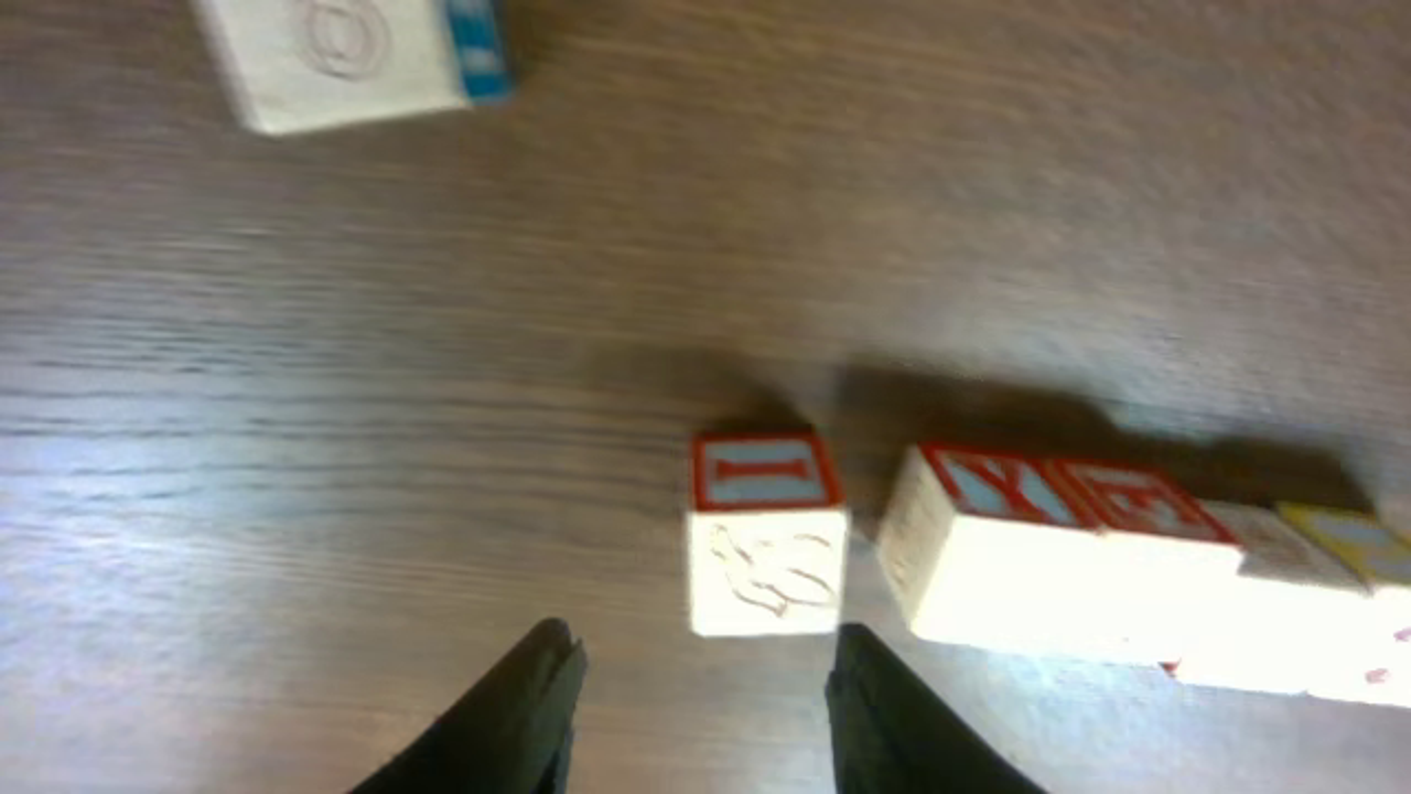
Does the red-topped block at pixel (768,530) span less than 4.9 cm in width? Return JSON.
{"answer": true}

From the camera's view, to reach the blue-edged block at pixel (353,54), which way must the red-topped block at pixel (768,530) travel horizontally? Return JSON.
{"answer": "left"}

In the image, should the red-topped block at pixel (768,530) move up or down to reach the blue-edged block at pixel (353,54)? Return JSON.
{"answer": "up"}

